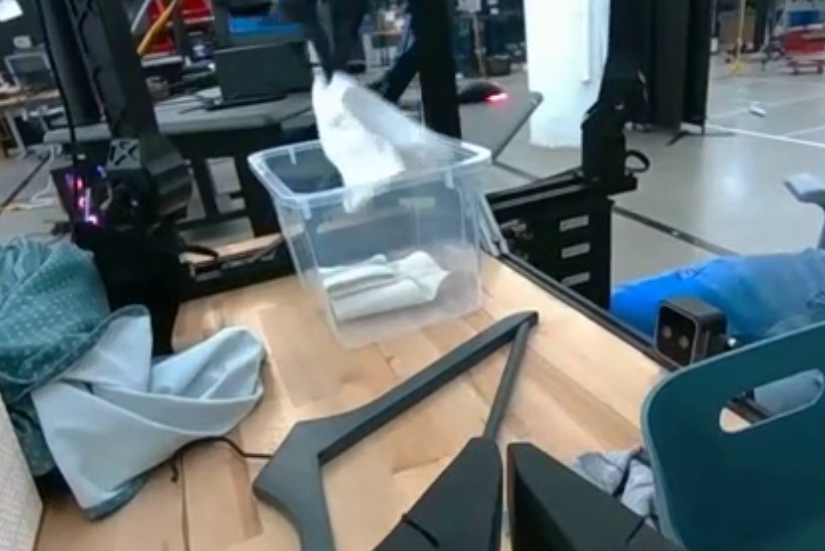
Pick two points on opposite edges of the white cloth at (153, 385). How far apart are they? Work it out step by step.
Actual size ≈ 17.8 cm
Edges: (50, 446), (247, 331)
Apparent size = √((247 − 50)² + (446 − 331)²) = 228 px
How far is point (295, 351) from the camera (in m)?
0.614
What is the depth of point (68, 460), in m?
0.424
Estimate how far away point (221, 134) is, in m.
0.996
